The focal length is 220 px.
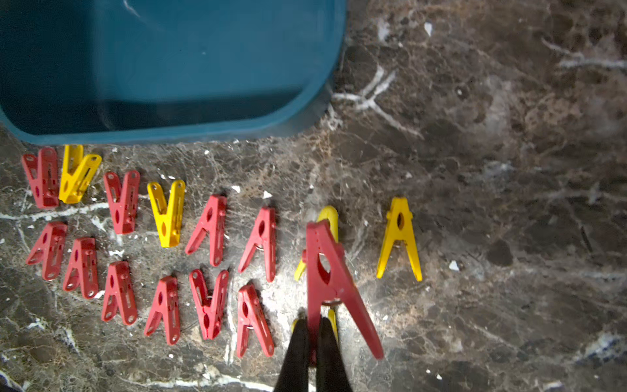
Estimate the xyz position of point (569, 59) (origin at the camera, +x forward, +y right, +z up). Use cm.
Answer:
(14.0, 16.6, 8.5)

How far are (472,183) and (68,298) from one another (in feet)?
1.296

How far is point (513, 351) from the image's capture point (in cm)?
15.3

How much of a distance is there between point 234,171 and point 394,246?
5.60 inches

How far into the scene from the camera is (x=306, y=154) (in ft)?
0.581

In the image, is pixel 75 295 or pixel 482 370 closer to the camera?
pixel 482 370

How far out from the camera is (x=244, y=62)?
0.591ft

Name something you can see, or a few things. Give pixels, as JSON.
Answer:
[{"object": "red pin", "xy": [325, 271]}, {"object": "yellow pin", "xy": [329, 214]}]

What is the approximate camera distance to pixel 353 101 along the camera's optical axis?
168 mm

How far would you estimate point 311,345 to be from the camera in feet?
0.268

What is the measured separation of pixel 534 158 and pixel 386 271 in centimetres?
12.1

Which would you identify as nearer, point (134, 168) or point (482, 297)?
point (482, 297)

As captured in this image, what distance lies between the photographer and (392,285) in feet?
0.552

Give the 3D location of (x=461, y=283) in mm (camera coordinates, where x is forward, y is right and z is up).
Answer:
(158, 109, -55)

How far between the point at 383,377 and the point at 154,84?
30.1 centimetres

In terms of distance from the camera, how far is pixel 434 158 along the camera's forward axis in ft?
0.520

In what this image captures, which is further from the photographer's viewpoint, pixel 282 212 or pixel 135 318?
pixel 135 318

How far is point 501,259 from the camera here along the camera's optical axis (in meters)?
0.153
